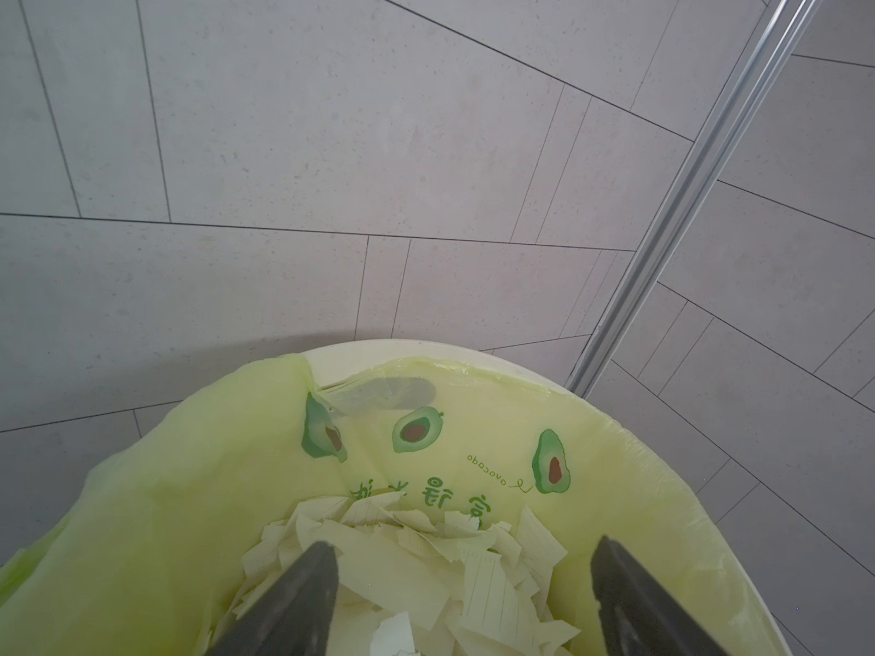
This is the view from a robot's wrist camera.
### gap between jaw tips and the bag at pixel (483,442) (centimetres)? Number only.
17.1

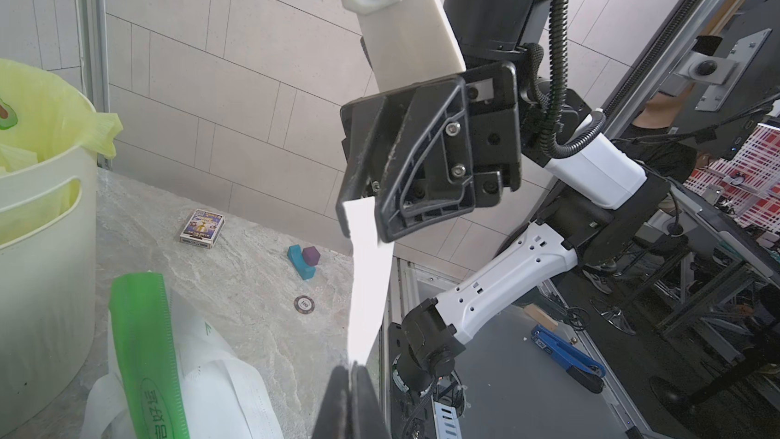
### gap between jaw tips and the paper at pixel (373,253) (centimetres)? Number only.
4.1

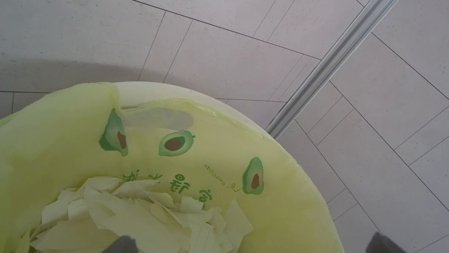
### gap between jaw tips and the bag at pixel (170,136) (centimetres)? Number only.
18.8

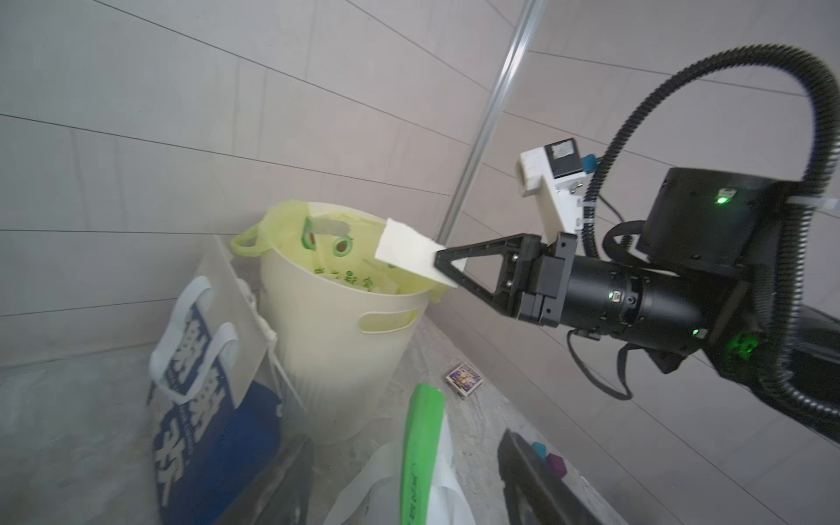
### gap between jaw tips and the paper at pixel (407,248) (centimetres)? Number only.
20.4

